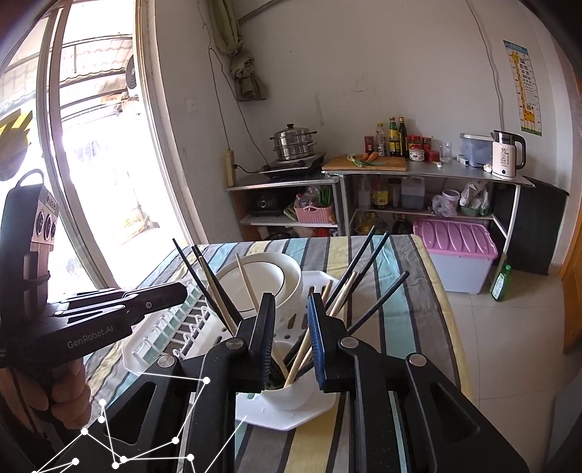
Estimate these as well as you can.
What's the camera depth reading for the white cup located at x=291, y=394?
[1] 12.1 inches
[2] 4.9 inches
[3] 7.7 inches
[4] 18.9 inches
[3]
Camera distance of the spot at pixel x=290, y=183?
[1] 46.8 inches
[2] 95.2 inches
[1]
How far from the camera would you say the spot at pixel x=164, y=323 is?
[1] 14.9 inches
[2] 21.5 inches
[1]
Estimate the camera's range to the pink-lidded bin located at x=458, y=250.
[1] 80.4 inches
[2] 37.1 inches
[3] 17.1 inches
[2]
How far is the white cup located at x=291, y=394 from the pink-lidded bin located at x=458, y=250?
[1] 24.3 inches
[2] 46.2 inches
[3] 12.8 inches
[2]
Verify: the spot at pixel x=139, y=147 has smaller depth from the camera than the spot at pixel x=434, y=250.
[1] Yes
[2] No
[2]
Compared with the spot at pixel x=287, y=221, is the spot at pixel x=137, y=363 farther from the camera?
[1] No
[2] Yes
[1]
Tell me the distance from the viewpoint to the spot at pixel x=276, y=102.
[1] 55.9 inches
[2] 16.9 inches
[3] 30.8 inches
[1]
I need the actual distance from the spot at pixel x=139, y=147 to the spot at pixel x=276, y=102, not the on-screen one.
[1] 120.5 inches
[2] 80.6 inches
[2]
